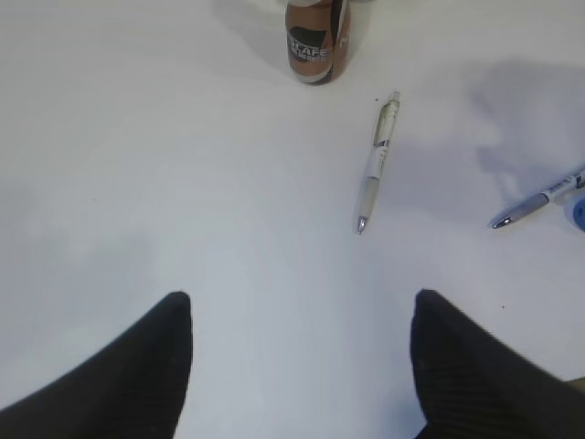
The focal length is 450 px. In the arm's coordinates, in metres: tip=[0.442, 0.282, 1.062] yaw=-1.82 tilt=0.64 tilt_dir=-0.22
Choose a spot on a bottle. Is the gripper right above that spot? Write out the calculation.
Bottle: pixel (317, 23)
Spot straight below the gripper: (303, 329)
Offset right in the picture ≈ 0.010 m
Offset up in the picture ≈ 0.239 m
Picture right, in the arm's axes = (cos(yaw), sin(yaw)) = (cos(-1.82), sin(-1.82)) = (-0.247, -0.969)
Picture up, in the arm's axes = (-sin(yaw), cos(yaw)) = (0.969, -0.247)
Move = offset right · picture right + offset up · picture up = 0.010 · (-0.247, -0.969) + 0.239 · (0.969, -0.247) = (0.229, -0.069) m
Goal = tip + move = (0.442, 0.282) + (0.229, -0.069) = (0.671, 0.213) m
Length of the move = √(0.229² + (-0.069)²) = 0.239 m
Lined up (within 0.02 m)? 0.239 ≥ 0.02, so no
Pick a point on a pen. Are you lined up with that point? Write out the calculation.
Pen: pixel (388, 113)
Spot straight below the gripper: (303, 329)
Offset right in the picture ≈ 0.082 m
Offset up in the picture ≈ 0.201 m
Picture right, in the arm's axes = (cos(yaw), sin(yaw)) = (cos(-1.82), sin(-1.82)) = (-0.247, -0.969)
Picture up, in the arm's axes = (-sin(yaw), cos(yaw)) = (0.969, -0.247)
Move = offset right · picture right + offset up · picture up = 0.082 · (-0.247, -0.969) + 0.201 · (0.969, -0.247) = (0.175, -0.129) m
Goal = tip + move = (0.442, 0.282) + (0.175, -0.129) = (0.617, 0.153) m
Length of the move = √(0.175² + (-0.129)²) = 0.217 m
Lined up (within 0.02 m)? 0.217 ≥ 0.02, so no
